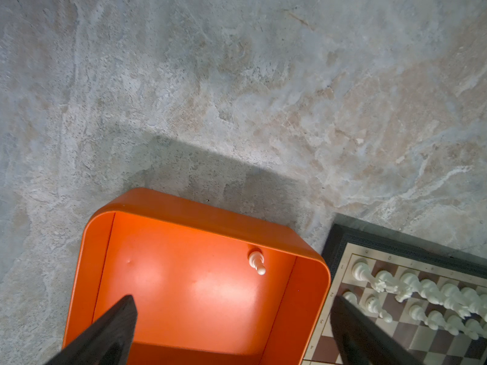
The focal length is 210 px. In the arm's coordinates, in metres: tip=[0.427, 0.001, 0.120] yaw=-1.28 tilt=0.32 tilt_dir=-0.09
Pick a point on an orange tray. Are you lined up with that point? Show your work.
Orange tray: pixel (167, 248)
Going straight down, the gripper lands at: (216, 223)
Gap right in the image ≈ -0.048 m
Gap up in the image ≈ -0.021 m
Image right, in the arm's axes = (cos(yaw), sin(yaw)) = (cos(-1.28), sin(-1.28)) = (0.287, -0.958)
Image up, in the arm's axes = (-sin(yaw), cos(yaw)) = (0.958, 0.287)
Move = gap right * image right + gap up * image up = -0.048 * (0.287, -0.958) + (-0.021) * (0.958, 0.287) = (-0.034, 0.040) m
Goal = tip + move = (0.427, 0.001) + (-0.034, 0.040) = (0.393, 0.041) m
Distance to move = sqrt((-0.034)^2 + 0.040^2) = 0.052 m
Lined up (within 0.02 m)? 0.052 >= 0.02, so no
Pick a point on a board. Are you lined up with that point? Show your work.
Board: pixel (351, 246)
Going straight down, the gripper lands at: (216, 223)
Gap right in the image ≈ 0.137 m
Gap up in the image ≈ -0.025 m
Image right, in the arm's axes = (cos(yaw), sin(yaw)) = (cos(-1.28), sin(-1.28)) = (0.287, -0.958)
Image up, in the arm's axes = (-sin(yaw), cos(yaw)) = (0.958, 0.287)
Move = gap right * image right + gap up * image up = 0.137 * (0.287, -0.958) + (-0.025) * (0.958, 0.287) = (0.015, -0.138) m
Goal = tip + move = (0.427, 0.001) + (0.015, -0.138) = (0.442, -0.137) m
Distance to move = sqrt(0.015^2 + (-0.138)^2) = 0.139 m
Lined up (within 0.02 m)? 0.139 >= 0.02, so no
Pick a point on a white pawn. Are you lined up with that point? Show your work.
White pawn: pixel (374, 307)
Going straight down, the gripper lands at: (216, 223)
Gap right in the image ≈ 0.168 m
Gap up in the image ≈ -0.090 m
Image right, in the arm's axes = (cos(yaw), sin(yaw)) = (cos(-1.28), sin(-1.28)) = (0.287, -0.958)
Image up, in the arm's axes = (-sin(yaw), cos(yaw)) = (0.958, 0.287)
Move = gap right * image right + gap up * image up = 0.168 * (0.287, -0.958) + (-0.090) * (0.958, 0.287) = (-0.038, -0.187) m
Goal = tip + move = (0.427, 0.001) + (-0.038, -0.187) = (0.389, -0.186) m
Distance to move = sqrt((-0.038)^2 + (-0.187)^2) = 0.191 m
Lined up (within 0.02 m)? 0.191 >= 0.02, so no
